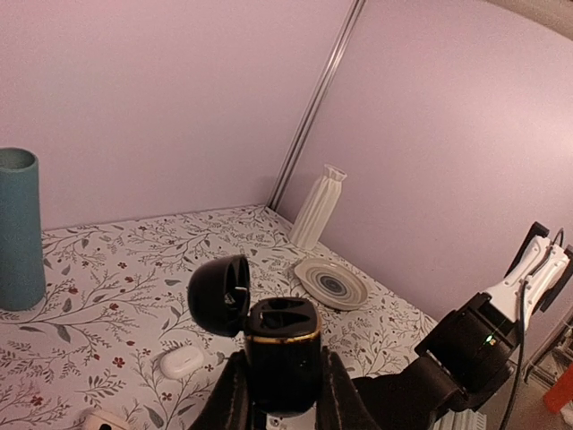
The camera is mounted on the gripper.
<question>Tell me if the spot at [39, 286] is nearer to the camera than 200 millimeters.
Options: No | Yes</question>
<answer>No</answer>
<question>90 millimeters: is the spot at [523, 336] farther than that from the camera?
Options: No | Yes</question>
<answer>Yes</answer>
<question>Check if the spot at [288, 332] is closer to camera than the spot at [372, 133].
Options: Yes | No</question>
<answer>Yes</answer>
